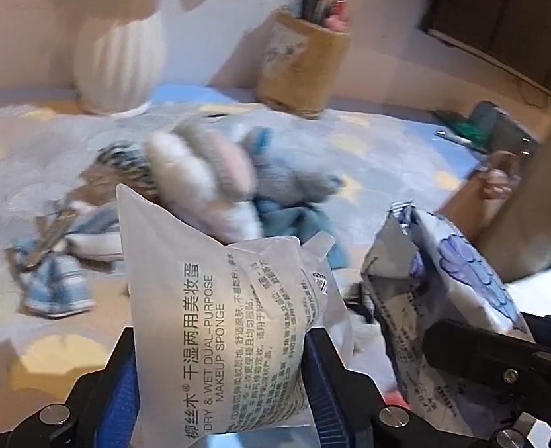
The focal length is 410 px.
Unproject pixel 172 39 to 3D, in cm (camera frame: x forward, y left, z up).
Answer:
(43.1, 11.5, 21.8)

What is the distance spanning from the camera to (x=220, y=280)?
0.110m

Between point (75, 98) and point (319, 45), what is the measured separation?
274 mm

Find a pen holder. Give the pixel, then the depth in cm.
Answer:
(303, 66), 44.2 cm

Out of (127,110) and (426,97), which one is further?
(426,97)

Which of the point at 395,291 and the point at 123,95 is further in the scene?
the point at 123,95

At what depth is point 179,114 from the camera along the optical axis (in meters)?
0.400

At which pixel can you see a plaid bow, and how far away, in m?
[57,268], 0.205 m

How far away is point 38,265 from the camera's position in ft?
0.673

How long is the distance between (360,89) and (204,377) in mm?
601

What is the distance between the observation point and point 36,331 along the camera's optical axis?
18.4 centimetres

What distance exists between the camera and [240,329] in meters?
0.104

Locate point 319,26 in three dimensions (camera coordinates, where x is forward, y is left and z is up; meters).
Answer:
(0.423, -0.056, 0.223)

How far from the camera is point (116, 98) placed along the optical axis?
34.7 centimetres

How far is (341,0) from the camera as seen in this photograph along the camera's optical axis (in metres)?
0.449

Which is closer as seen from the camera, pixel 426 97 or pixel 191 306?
pixel 191 306

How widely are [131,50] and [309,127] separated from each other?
0.216 m

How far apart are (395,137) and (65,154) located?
1.342 ft

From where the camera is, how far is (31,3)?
318 millimetres

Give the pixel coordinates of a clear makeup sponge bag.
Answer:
(227, 327)
